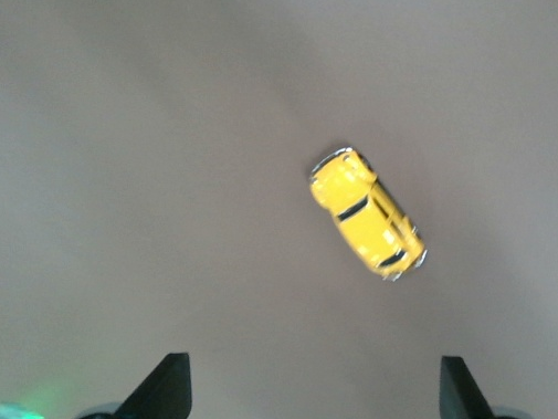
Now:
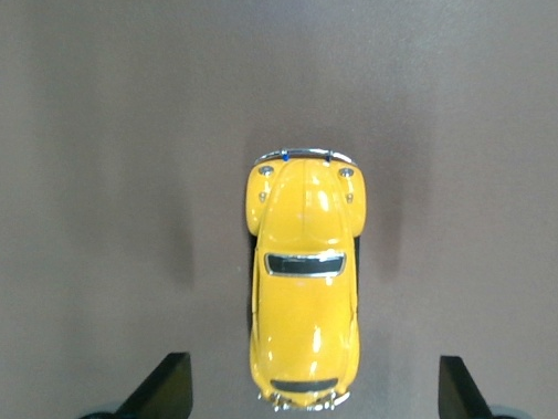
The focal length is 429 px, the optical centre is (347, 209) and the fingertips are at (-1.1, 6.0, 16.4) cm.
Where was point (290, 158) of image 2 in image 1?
[323, 167]
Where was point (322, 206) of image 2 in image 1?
[349, 180]
